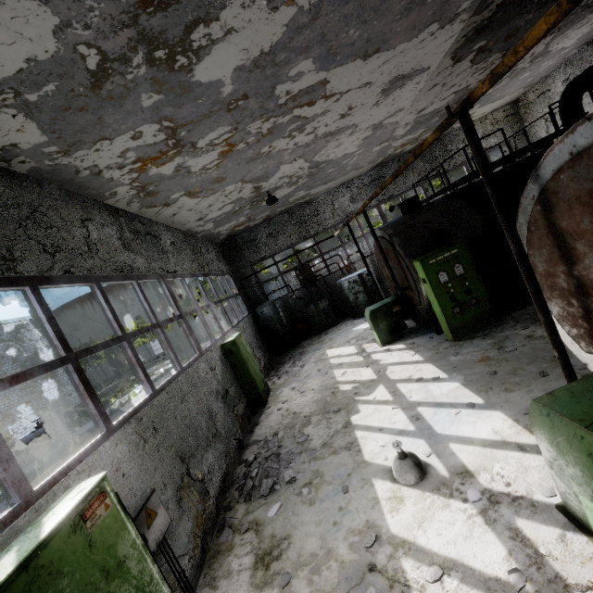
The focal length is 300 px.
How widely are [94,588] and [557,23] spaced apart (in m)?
6.13

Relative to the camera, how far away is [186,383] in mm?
6703

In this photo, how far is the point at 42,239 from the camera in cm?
456

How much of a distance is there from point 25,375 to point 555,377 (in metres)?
7.86

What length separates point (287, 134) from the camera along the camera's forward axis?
7.75 meters

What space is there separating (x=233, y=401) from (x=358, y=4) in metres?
9.10

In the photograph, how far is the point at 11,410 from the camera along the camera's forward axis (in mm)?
25172

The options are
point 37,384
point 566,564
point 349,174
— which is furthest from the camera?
point 37,384

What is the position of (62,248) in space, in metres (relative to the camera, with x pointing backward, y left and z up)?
(-4.89, 3.86, 0.79)

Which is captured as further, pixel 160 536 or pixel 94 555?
pixel 160 536

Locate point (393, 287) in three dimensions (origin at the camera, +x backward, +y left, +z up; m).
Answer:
(-11.17, -3.65, 0.33)

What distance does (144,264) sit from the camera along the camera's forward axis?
730cm

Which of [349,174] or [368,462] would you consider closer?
[368,462]

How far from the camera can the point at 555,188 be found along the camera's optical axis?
3.30 metres

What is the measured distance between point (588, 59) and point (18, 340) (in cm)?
4425

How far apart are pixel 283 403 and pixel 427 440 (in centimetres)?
511

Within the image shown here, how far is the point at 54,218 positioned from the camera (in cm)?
503

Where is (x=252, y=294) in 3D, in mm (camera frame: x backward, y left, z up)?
(-17141, 2544, 134)

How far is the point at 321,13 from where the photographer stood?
14.6ft

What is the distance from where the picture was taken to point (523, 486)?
12.0 ft

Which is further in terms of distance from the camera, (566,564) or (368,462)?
(368,462)

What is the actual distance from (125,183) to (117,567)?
6540 mm

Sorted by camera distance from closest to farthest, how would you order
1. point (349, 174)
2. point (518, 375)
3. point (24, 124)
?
1. point (24, 124)
2. point (518, 375)
3. point (349, 174)
